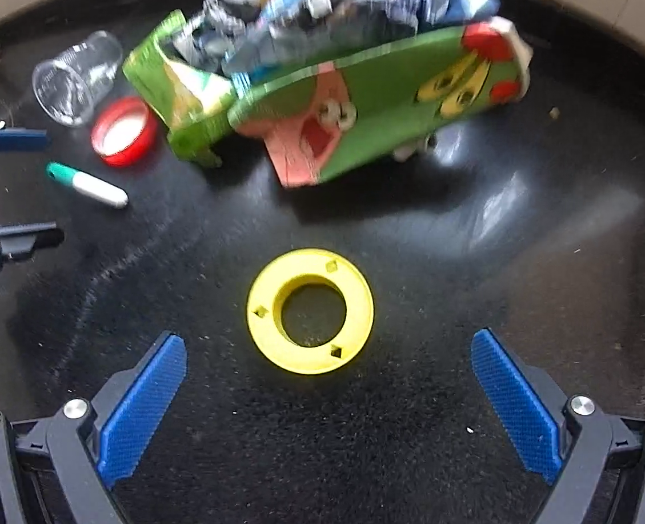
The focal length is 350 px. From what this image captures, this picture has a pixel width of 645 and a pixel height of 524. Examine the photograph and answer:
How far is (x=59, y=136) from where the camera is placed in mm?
227

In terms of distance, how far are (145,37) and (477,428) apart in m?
0.395

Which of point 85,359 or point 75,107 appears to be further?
point 75,107

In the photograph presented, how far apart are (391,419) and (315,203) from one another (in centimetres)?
11.6

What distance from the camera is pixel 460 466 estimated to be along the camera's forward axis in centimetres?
14.0

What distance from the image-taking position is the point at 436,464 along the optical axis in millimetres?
142

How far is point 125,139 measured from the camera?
0.688ft

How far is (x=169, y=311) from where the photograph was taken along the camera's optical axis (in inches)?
6.92

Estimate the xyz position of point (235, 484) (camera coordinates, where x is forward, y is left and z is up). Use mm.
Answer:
(148, 44, -113)

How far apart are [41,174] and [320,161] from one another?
245mm

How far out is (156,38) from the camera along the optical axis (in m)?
0.182

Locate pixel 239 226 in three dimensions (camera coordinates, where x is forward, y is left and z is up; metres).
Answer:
(0.185, 0.045, 0.019)

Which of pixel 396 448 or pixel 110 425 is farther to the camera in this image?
pixel 396 448

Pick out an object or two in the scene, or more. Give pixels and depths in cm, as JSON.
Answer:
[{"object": "green snack bag", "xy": [385, 102], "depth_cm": 13.8}, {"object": "yellow tape spool", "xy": [311, 311], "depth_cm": 16.9}]

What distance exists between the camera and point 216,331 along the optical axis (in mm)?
170

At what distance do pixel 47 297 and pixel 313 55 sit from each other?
22.6 centimetres

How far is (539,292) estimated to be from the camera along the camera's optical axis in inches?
6.24

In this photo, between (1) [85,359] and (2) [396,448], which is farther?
(1) [85,359]
